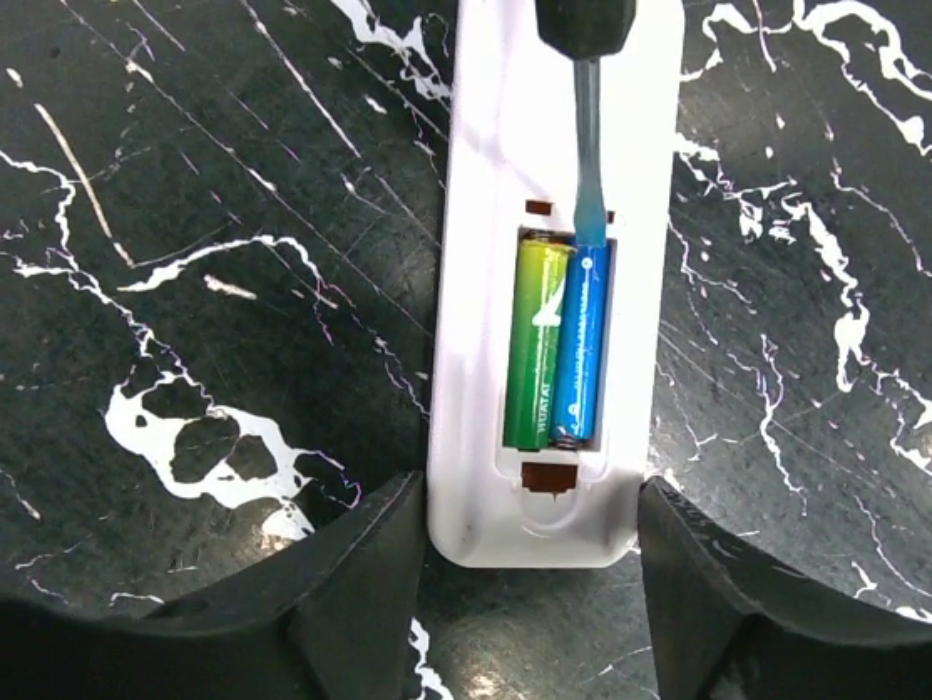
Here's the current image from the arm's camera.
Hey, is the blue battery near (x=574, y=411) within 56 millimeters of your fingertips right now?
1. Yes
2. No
1

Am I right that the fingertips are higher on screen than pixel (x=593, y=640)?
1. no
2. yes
2

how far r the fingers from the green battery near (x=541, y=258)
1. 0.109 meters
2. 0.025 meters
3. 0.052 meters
3

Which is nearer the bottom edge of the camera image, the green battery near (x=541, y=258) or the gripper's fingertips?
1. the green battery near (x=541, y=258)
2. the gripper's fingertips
2

